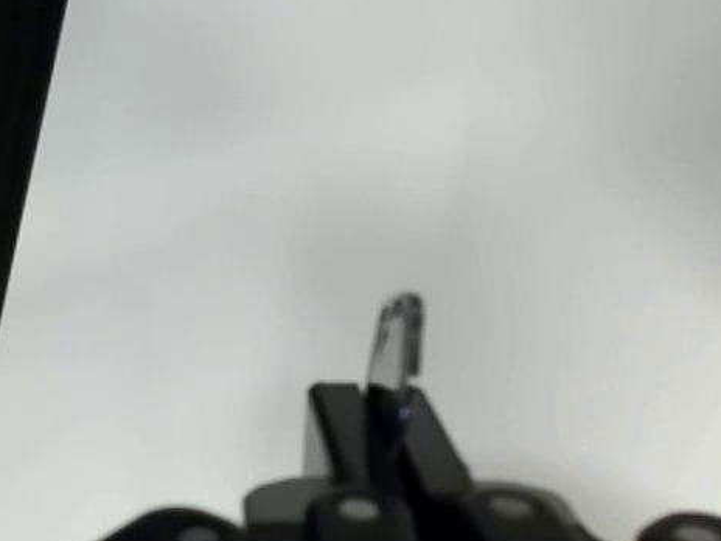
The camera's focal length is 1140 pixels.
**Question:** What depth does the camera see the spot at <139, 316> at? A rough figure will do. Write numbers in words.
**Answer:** Twelve inches.

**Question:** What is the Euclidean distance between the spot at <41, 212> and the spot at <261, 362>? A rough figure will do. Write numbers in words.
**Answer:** Three inches.

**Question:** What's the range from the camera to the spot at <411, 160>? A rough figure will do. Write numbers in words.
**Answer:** Twelve inches.

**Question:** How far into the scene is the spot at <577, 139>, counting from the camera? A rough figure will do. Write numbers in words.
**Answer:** Twelve inches.

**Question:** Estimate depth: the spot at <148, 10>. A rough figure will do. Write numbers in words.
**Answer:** Twelve inches.

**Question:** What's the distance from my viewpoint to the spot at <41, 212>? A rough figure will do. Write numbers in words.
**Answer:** Twelve inches.

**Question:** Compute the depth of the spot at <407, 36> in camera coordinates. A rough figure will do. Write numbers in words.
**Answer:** Twelve inches.

